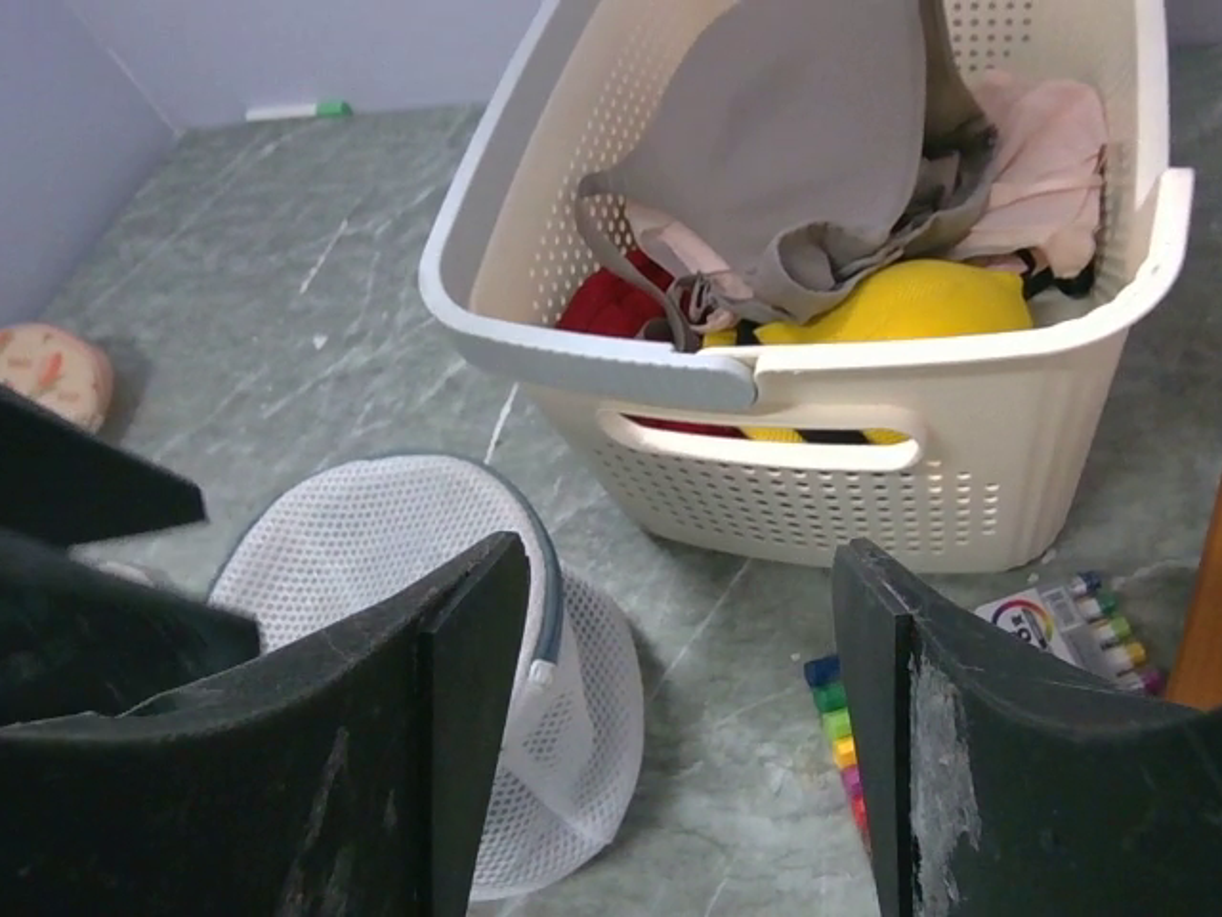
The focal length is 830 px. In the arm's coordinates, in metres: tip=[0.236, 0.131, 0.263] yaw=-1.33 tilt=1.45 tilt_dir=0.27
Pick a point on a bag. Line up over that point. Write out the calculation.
Bag: at (373, 537)
Where the gripper would land: (841, 815)
Error right in the image ≈ -0.170 m
Error up in the image ≈ 0.091 m
Image right, in the arm's axes = (cos(yaw), sin(yaw)) = (cos(-1.33), sin(-1.33)) = (0.238, -0.971)
Image up, in the arm's axes = (-sin(yaw), cos(yaw)) = (0.971, 0.238)
Move = error right × image right + error up × image up = -0.170 × (0.238, -0.971) + 0.091 × (0.971, 0.238) = (0.048, 0.187) m
Goal = tip + move = (0.236, 0.131) + (0.048, 0.187) = (0.284, 0.318) m
Distance to move = √(0.048² + 0.187²) = 0.193 m
Lined up before moving (within 0.02 m)? 0.193 ≥ 0.02, so no
